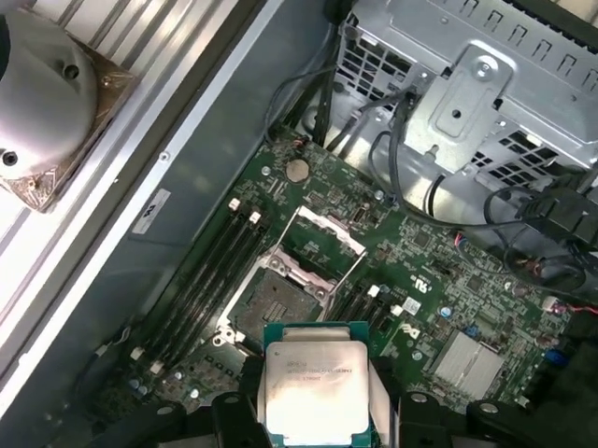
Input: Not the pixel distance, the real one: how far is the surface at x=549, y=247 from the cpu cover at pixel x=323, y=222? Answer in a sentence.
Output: The Euclidean distance from the surface at x=549, y=247 to the cpu cover at pixel x=323, y=222 measures 19.6 cm.
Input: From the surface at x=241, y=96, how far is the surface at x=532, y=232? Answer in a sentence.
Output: distance from the surface at x=241, y=96 to the surface at x=532, y=232 is roughly 26.7 cm
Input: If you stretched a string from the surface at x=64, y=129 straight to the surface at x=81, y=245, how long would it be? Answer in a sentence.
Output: The Euclidean distance from the surface at x=64, y=129 to the surface at x=81, y=245 measures 20.2 cm.
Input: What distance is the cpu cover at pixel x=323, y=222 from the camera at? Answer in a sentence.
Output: The camera's distance to the cpu cover at pixel x=323, y=222 comes out to 31.5 cm.
